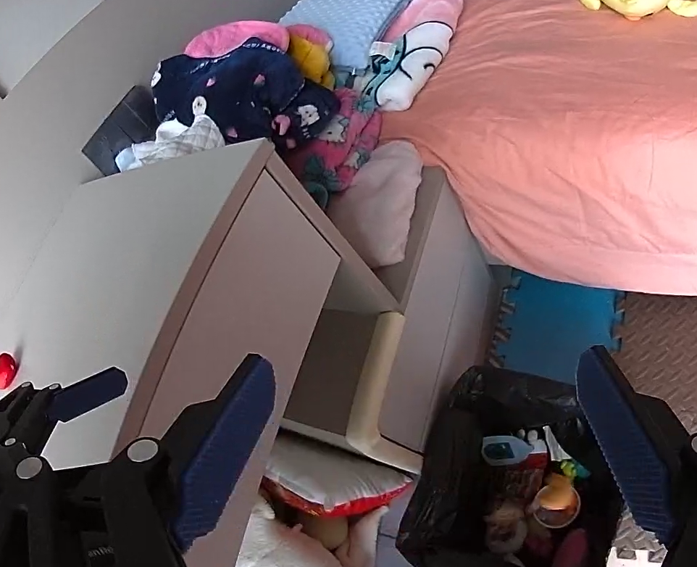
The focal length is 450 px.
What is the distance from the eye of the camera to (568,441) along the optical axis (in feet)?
2.268

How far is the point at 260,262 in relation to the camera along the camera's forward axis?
1.337ft

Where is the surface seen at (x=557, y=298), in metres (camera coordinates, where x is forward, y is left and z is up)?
(0.943, -0.475, -0.041)

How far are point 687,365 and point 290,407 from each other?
761 mm

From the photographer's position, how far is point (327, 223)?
48.7 centimetres

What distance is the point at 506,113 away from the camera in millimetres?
660

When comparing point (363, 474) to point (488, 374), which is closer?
point (488, 374)

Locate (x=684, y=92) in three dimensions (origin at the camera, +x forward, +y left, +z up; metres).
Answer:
(0.507, -0.521, 0.296)

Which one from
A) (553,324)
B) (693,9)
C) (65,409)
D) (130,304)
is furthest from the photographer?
(553,324)

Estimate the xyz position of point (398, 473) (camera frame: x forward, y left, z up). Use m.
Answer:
(0.915, -0.097, -0.419)

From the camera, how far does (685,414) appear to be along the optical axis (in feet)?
2.163

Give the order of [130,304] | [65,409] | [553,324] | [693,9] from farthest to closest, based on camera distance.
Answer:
1. [553,324]
2. [693,9]
3. [130,304]
4. [65,409]

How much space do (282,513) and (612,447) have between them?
873 mm

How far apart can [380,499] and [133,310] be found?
68.9cm

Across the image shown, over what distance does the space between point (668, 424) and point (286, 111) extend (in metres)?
0.646

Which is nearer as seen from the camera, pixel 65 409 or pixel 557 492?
pixel 65 409

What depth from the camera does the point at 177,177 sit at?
446mm

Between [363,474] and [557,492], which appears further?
[363,474]

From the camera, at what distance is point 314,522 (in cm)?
86.1

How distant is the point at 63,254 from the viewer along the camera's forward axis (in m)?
0.533

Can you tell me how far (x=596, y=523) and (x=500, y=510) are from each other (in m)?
0.188

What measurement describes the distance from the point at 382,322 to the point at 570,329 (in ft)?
1.693

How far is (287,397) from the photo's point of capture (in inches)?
17.55
